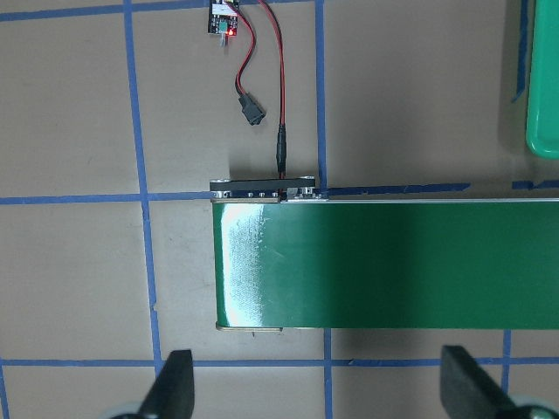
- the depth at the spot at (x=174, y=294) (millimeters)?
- I'd say 560 millimeters.
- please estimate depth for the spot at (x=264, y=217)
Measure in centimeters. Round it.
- Somewhere near 46 centimeters.
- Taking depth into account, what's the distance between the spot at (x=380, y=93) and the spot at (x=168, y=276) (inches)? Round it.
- The distance is about 15 inches.
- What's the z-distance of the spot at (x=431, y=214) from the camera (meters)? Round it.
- Close to 0.45 meters.
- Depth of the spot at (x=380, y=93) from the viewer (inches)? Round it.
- Around 20 inches.
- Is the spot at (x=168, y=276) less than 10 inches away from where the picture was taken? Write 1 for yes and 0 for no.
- 0
